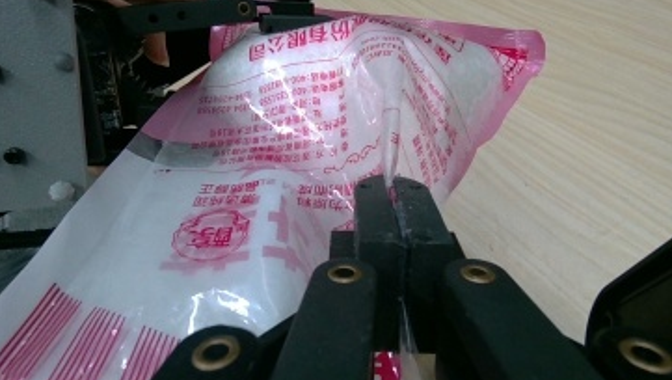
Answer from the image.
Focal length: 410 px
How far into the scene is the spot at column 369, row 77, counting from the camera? 13.5 cm.
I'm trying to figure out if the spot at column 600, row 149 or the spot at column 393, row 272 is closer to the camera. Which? the spot at column 393, row 272
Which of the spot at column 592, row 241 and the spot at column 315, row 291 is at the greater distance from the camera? The spot at column 592, row 241 lies farther out.
